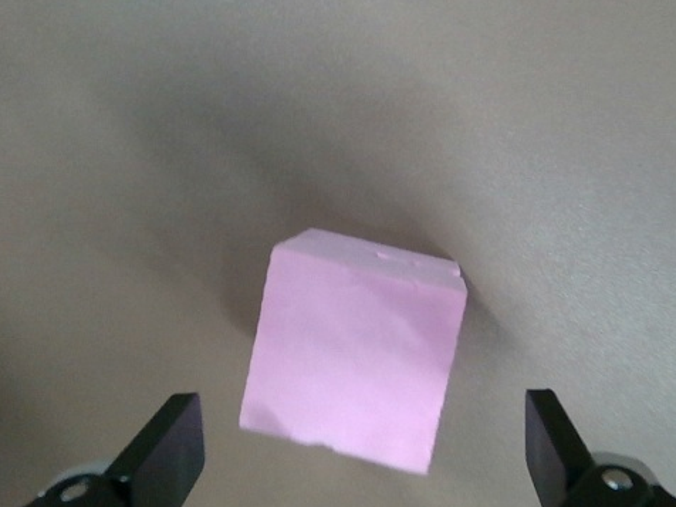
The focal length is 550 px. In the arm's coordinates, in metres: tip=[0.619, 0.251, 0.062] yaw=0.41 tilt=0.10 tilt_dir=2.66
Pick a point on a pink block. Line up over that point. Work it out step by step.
Pink block: at (355, 345)
Going straight down, the gripper lands at: (366, 391)
Gap right in the image ≈ -0.003 m
Gap up in the image ≈ 0.015 m
Image right, in the arm's axes = (cos(yaw), sin(yaw)) = (cos(0.41), sin(0.41)) = (0.917, 0.399)
Image up, in the arm's axes = (-sin(yaw), cos(yaw)) = (-0.399, 0.917)
Move = gap right · image right + gap up · image up = -0.003 · (0.917, 0.399) + 0.015 · (-0.399, 0.917) = (-0.009, 0.013) m
Goal = tip + move = (0.619, 0.251) + (-0.009, 0.013) = (0.610, 0.264) m
Distance to move = √((-0.009)² + 0.013²) = 0.016 m
Lined up already (within 0.02 m)? 0.016 < 0.02, so yes
